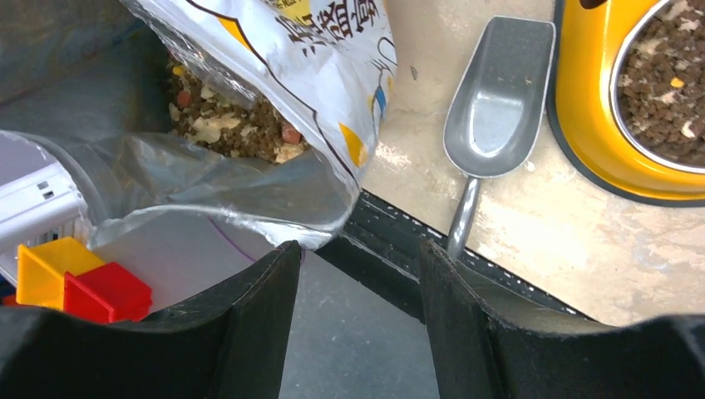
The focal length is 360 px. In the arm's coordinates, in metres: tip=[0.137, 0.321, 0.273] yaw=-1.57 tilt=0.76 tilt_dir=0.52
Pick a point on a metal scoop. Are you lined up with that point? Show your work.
Metal scoop: at (493, 120)
Spot straight below the gripper: (461, 190)
Offset right in the image: about 0.029 m
Offset up in the image: about 0.072 m
Image right, in the arm's axes = (cos(yaw), sin(yaw)) = (cos(-1.57), sin(-1.57)) = (0.001, -1.000)
Image up, in the arm's axes = (-sin(yaw), cos(yaw)) = (1.000, 0.001)
Move = offset right * image right + offset up * image up = 0.029 * (0.001, -1.000) + 0.072 * (1.000, 0.001) = (0.072, -0.029) m
New position = tip + move = (0.137, 0.321) + (0.072, -0.029) = (0.209, 0.292) m
Distance to move = sqrt(0.072^2 + (-0.029)^2) = 0.078 m
Lined up (within 0.02 m)? 0.078 >= 0.02, so no
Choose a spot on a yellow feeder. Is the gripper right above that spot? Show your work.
Yellow feeder: at (598, 24)
Spot straight below the gripper: (461, 190)
Offset right in the image: about 0.104 m
Offset up in the image: about 0.140 m
Image right, in the arm's axes = (cos(yaw), sin(yaw)) = (cos(-1.57), sin(-1.57)) = (0.001, -1.000)
Image up, in the arm's axes = (-sin(yaw), cos(yaw)) = (1.000, 0.001)
Move = offset right * image right + offset up * image up = 0.104 * (0.001, -1.000) + 0.140 * (1.000, 0.001) = (0.140, -0.104) m
New position = tip + move = (0.137, 0.321) + (0.140, -0.104) = (0.277, 0.217) m
Distance to move = sqrt(0.140^2 + (-0.104)^2) = 0.174 m
Lined up (within 0.02 m)? 0.174 >= 0.02, so no
